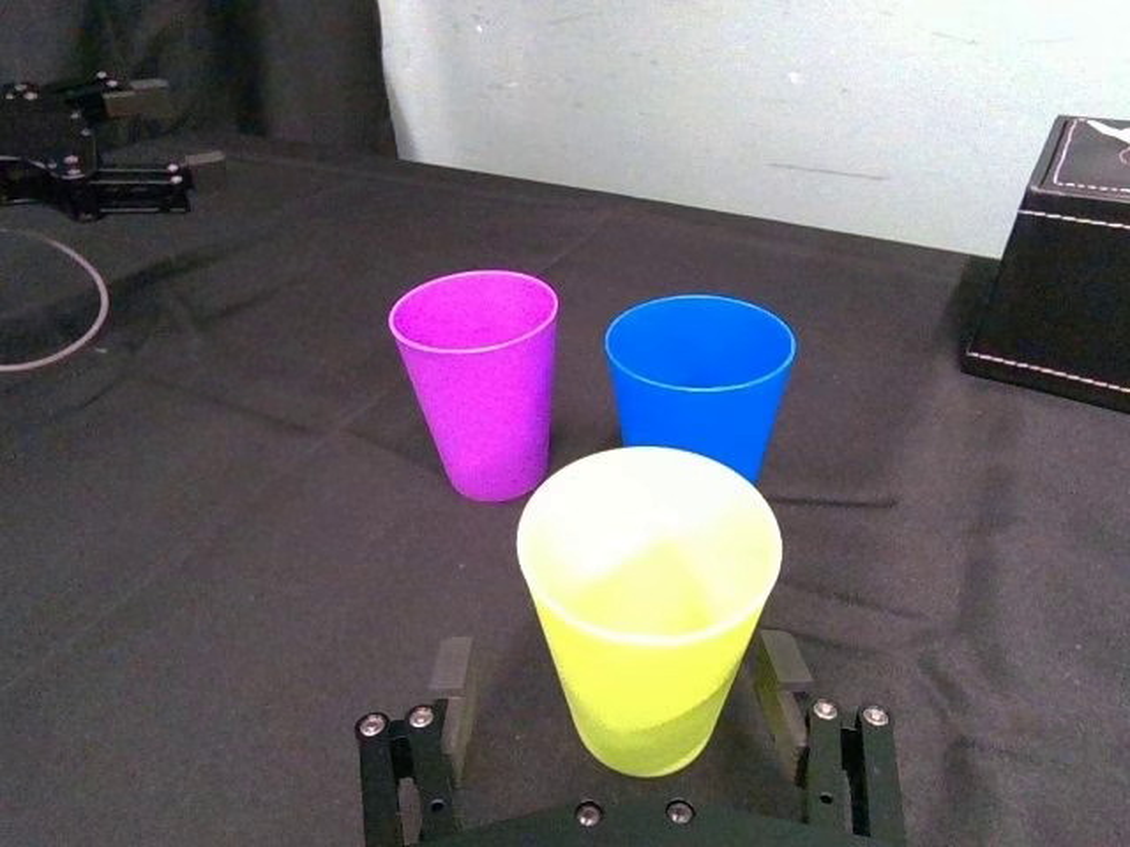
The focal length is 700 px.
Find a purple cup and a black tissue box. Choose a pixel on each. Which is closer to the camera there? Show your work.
Purple cup: at (477, 380), depth ≈ 24.7 cm
Black tissue box: at (1060, 265), depth ≈ 30.4 cm
Depths: 24.7 < 30.4
Closer to the camera: purple cup
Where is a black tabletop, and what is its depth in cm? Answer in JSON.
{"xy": [228, 494], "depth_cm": 31.0}
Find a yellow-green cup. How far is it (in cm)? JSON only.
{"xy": [648, 600], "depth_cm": 20.9}
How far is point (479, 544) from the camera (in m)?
0.28
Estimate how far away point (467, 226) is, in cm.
53.9
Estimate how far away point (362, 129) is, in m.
0.84
